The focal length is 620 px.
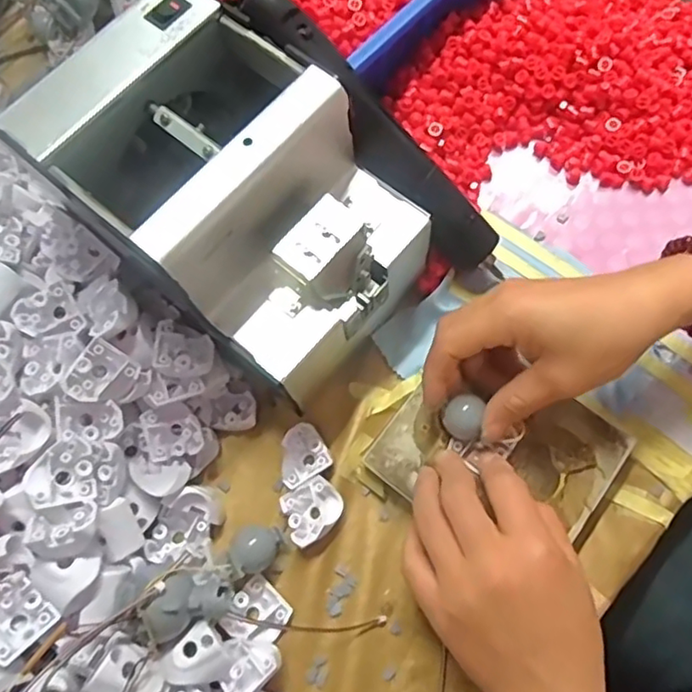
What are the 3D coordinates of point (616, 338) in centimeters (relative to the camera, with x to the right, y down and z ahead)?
(12.5, -0.4, 28.4)

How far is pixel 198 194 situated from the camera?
0.281 metres

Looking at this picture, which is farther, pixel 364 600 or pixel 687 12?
pixel 687 12

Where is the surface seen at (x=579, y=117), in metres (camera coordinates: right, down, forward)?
(0.165, -0.161, 0.426)

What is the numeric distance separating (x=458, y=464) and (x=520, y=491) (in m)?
0.039

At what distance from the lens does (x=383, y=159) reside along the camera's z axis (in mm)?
351

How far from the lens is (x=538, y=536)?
28.0 cm

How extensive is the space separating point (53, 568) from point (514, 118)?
1.308 ft

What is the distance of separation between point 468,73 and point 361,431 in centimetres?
26.2

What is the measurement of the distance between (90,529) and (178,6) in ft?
0.874

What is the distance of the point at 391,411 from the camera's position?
1.256 feet

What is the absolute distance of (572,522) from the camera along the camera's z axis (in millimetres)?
331

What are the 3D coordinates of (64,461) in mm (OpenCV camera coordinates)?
(-144, 59, 327)

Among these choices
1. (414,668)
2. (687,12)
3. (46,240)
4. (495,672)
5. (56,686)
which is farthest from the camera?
(687,12)

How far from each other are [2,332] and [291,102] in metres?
0.195

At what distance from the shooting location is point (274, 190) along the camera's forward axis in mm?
310

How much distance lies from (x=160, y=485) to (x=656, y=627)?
329 millimetres

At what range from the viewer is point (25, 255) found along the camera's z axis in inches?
14.89

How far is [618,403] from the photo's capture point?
370 millimetres

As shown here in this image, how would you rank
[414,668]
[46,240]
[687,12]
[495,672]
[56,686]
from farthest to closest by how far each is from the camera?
[687,12] → [46,240] → [414,668] → [56,686] → [495,672]

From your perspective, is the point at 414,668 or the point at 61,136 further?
the point at 414,668

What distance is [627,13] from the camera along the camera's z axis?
449 millimetres

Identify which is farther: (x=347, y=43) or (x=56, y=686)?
(x=347, y=43)
